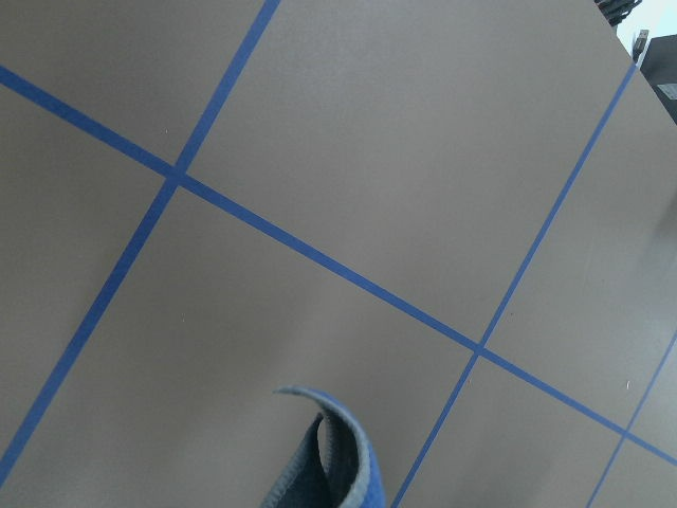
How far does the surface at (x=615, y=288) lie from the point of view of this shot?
68.3 cm
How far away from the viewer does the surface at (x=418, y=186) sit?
48.6 cm
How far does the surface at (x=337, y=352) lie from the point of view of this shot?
48.3 cm
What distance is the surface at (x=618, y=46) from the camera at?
58.0 cm
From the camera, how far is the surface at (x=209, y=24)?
36.4 cm
